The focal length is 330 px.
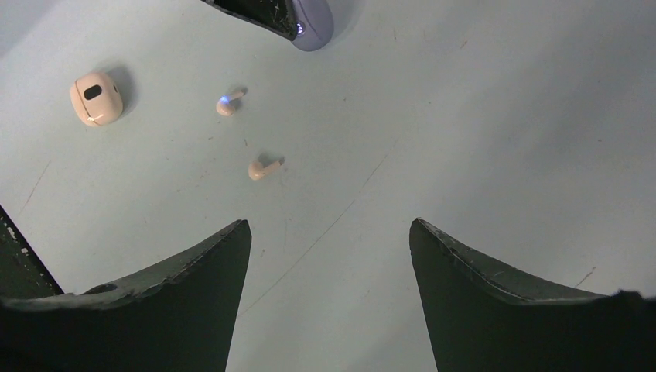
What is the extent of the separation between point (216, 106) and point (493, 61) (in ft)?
0.893

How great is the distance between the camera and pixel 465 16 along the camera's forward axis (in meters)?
0.324

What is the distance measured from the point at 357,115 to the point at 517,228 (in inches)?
7.11

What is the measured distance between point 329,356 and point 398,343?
0.209 feet

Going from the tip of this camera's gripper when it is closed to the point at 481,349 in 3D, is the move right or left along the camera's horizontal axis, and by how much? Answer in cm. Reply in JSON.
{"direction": "right", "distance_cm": 3.7}

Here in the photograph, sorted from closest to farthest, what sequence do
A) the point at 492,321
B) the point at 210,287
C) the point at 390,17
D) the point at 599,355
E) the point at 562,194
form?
1. the point at 599,355
2. the point at 492,321
3. the point at 210,287
4. the point at 562,194
5. the point at 390,17

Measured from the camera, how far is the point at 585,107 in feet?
0.998

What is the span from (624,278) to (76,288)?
519 mm

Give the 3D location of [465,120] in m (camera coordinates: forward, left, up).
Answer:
(0.314, -0.127, 0.063)

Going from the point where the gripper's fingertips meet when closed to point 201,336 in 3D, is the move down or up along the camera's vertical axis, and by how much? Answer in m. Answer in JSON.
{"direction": "down", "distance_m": 0.025}

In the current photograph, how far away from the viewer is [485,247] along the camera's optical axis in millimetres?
301

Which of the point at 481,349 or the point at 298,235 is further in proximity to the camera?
the point at 298,235

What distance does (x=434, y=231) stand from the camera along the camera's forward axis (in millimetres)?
125

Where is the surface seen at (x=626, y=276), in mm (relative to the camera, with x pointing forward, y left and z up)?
(286, -257, -77)

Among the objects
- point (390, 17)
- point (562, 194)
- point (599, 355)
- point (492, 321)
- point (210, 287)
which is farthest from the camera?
point (390, 17)

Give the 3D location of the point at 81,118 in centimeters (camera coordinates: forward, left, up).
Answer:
(33.4, 25.3, 7.0)

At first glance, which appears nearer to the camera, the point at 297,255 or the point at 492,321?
the point at 492,321

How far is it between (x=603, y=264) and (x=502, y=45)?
22.0 cm

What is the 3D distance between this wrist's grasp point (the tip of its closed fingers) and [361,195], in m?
0.171

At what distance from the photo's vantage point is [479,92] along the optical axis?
0.315 metres

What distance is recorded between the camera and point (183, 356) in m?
0.082

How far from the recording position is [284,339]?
312 millimetres

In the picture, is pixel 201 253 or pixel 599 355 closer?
pixel 599 355

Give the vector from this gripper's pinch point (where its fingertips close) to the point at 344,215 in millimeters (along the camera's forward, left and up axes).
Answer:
(168, -14, -9)

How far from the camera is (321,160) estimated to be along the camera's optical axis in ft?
1.065

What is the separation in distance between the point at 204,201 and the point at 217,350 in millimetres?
246

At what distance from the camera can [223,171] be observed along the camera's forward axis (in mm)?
334
